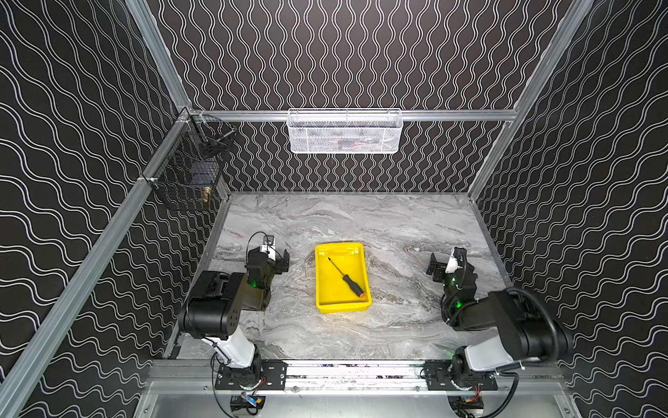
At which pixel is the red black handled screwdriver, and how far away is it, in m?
(352, 285), 0.918 m
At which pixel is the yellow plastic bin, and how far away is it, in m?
(341, 281), 0.944 m
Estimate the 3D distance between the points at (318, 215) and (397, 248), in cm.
36.6
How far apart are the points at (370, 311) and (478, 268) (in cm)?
45.8
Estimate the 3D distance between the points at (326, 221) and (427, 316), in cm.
53.8
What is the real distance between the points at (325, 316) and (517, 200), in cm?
81.4
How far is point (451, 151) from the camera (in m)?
1.099
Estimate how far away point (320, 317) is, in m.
0.872
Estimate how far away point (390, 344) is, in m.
0.819
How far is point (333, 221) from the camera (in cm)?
112.9
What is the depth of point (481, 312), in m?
0.603
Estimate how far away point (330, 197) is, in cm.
122.2
